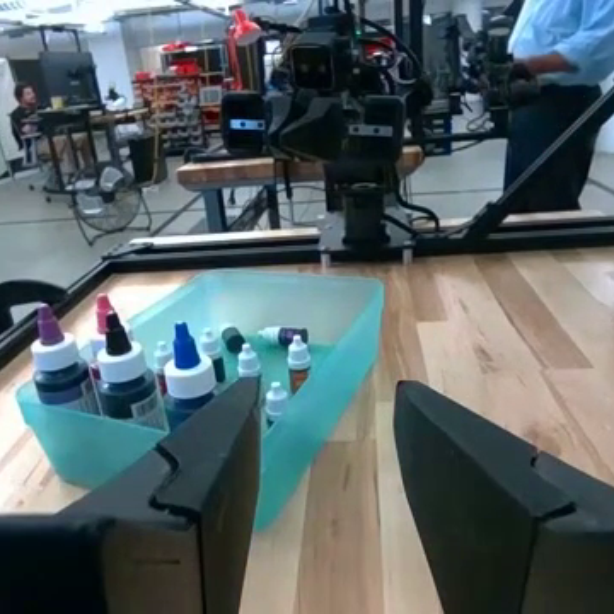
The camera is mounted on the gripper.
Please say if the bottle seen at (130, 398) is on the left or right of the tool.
left
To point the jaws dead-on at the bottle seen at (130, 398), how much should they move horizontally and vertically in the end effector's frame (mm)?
left 105 / down 106
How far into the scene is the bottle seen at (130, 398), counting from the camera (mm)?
332
